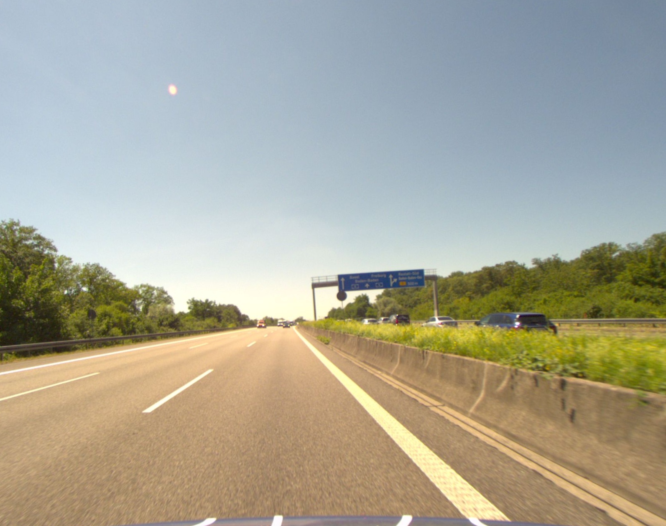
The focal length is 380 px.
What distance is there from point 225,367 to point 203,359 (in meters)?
3.75

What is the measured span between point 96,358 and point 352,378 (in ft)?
48.6

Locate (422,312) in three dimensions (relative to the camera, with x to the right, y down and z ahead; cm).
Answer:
(1640, 979, 7462)

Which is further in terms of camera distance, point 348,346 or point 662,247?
point 662,247

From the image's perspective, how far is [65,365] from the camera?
14.6m

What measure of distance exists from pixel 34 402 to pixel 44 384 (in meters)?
3.05

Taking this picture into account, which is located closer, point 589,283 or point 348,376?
point 348,376

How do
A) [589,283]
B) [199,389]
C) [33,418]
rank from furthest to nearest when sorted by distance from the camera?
[589,283] > [199,389] > [33,418]

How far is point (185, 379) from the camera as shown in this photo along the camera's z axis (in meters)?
10.5

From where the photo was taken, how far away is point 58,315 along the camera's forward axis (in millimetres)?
25429

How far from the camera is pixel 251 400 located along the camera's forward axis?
7.59 metres

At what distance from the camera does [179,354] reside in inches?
740

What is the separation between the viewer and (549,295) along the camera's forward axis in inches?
1809

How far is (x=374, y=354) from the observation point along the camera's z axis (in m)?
12.2

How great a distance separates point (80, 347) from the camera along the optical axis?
2562 centimetres

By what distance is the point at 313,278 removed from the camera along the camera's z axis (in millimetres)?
62172

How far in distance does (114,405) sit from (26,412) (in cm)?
162

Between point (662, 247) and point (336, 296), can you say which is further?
point (662, 247)

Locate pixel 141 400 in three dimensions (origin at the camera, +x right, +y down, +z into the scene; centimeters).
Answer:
(-423, 298, 752)

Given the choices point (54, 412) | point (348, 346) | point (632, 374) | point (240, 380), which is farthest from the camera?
point (348, 346)

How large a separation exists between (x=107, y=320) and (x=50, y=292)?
10.2m

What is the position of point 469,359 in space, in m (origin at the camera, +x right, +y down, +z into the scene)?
(2.12, 1.54, 6.20)

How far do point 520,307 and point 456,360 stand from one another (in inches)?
1822
